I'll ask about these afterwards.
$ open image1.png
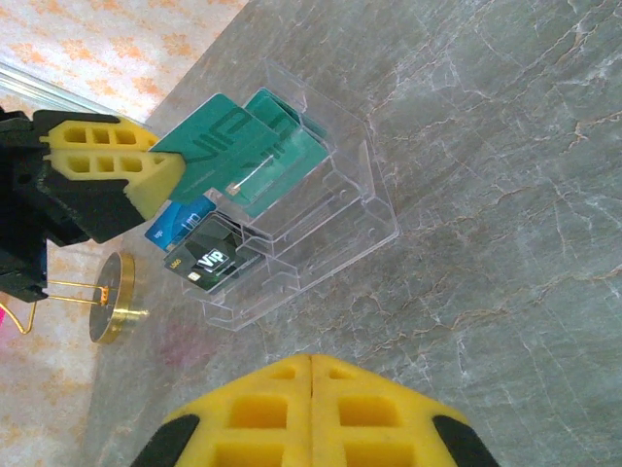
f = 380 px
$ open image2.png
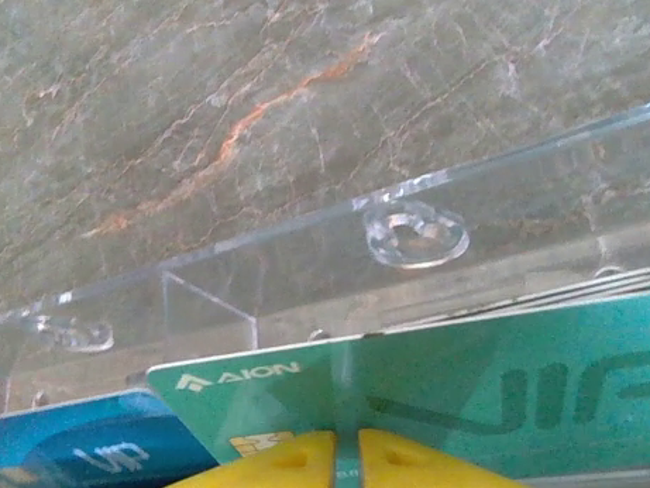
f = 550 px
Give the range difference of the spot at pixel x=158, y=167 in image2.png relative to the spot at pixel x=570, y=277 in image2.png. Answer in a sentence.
The extra depth of the spot at pixel x=158, y=167 in image2.png over the spot at pixel x=570, y=277 in image2.png is 4.5 inches.

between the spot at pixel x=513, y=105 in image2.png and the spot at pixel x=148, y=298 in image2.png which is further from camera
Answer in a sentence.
Of the spot at pixel x=513, y=105 in image2.png and the spot at pixel x=148, y=298 in image2.png, the one farther from the camera is the spot at pixel x=148, y=298 in image2.png.

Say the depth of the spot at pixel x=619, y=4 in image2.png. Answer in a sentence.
The depth at the spot at pixel x=619, y=4 in image2.png is 7.1 inches.

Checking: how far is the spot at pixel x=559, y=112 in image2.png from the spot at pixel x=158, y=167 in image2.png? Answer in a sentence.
As the crow flies, the spot at pixel x=559, y=112 in image2.png to the spot at pixel x=158, y=167 in image2.png is 7.4 inches.

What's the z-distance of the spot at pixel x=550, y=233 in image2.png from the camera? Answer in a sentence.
The spot at pixel x=550, y=233 in image2.png has a depth from the camera of 6.7 inches.

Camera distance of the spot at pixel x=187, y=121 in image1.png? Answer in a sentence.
The z-distance from the camera to the spot at pixel x=187, y=121 in image1.png is 7.7 inches.

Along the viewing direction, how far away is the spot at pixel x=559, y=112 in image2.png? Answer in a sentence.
Measured from the camera, the spot at pixel x=559, y=112 in image2.png is 7.1 inches away.

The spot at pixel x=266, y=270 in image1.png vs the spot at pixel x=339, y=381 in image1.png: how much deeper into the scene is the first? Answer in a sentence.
Behind the spot at pixel x=339, y=381 in image1.png, at a greater camera distance, sits the spot at pixel x=266, y=270 in image1.png, by 10.7 inches.

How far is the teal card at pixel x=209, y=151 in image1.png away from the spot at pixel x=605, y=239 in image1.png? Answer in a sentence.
In the real scene, the teal card at pixel x=209, y=151 in image1.png and the spot at pixel x=605, y=239 in image1.png are separated by 8.0 inches, point to point.

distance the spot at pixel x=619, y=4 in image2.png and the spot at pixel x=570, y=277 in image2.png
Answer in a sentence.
Measured point to point, the spot at pixel x=619, y=4 in image2.png and the spot at pixel x=570, y=277 in image2.png are 3.7 inches apart.

